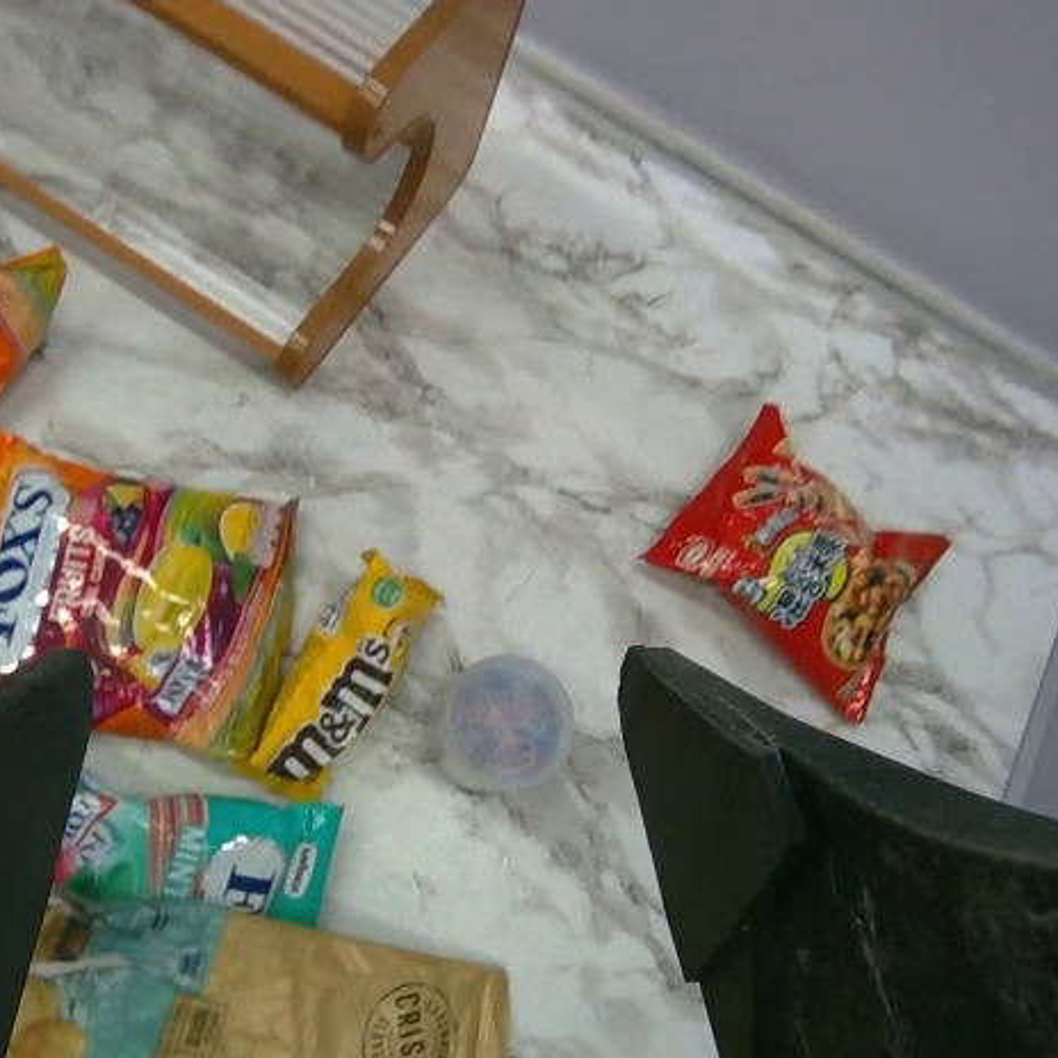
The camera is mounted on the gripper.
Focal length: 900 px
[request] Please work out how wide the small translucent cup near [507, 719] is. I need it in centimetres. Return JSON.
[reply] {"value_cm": 6.2}
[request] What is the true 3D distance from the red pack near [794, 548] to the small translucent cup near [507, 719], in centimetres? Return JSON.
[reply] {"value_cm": 17.6}
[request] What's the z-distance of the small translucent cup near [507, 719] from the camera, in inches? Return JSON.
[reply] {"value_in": 15.9}
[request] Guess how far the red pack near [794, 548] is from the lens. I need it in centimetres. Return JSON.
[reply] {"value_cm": 45.1}
